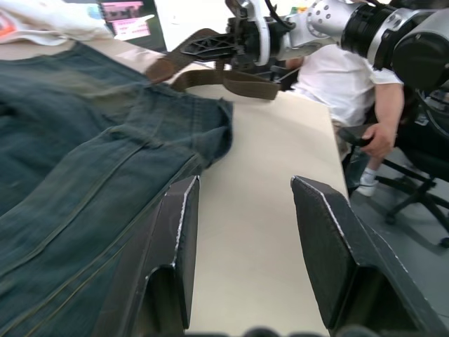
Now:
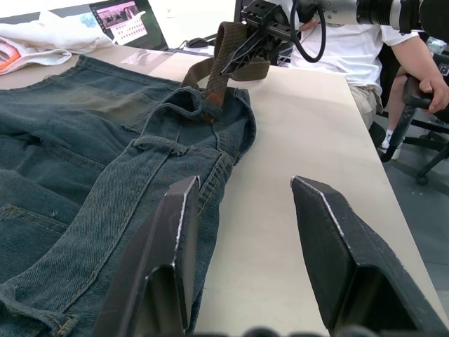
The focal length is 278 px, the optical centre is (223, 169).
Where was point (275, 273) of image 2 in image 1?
[224, 274]
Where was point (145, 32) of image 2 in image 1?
[148, 33]
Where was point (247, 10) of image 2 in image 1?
moved
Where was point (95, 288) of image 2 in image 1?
[39, 259]
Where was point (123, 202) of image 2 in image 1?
[86, 183]
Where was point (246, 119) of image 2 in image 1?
[225, 128]
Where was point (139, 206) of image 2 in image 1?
[102, 188]
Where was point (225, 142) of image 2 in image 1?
[200, 145]
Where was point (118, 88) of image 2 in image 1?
[107, 79]
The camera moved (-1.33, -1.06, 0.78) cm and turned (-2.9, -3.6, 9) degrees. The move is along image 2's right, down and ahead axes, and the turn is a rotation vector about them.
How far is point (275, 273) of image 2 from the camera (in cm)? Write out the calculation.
In image 1: (224, 274)
Lens distortion: small
Without the rotation = (224, 274) rotated by (2.9, 3.6, -9) degrees = (256, 256)
Disparity in x = 256 − 275 = -19 px
Pixels from centre = 256 − 223 = 33 px
Depth = (focal length × move right − pixels from centre × move ahead) ÷ disparity = (278 × (-1.33) − 33 × 0.78) ÷ (-19) = (-369.74 − 25.74) ÷ (-19) = -395.48 ÷ (-19) = 20.8 cm
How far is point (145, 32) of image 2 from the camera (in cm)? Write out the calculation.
In image 1: (148, 33)
Lens distortion: small
Without the rotation = (148, 33) rotated by (2.9, 3.6, -9) degrees = (143, 30)
Disparity in x = 143 − 145 = -2 px, too small to triangulate
Depth ≈ 109.6 cm
